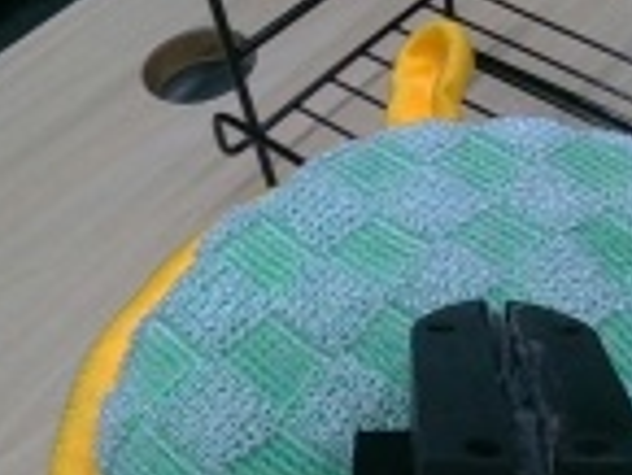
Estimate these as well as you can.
Q: Which lies at a shorter distance from the camera: the surface at 89,93 or the surface at 54,420?
1) the surface at 54,420
2) the surface at 89,93
A: 1) the surface at 54,420
Q: Does the gap between the lens and the surface at 372,246 exceed 200 mm?
1) No
2) Yes
A: 1) No
Q: The surface at 629,311 — depth?
1) 28 mm
2) 126 mm
3) 76 mm
4) 46 mm
A: 2) 126 mm
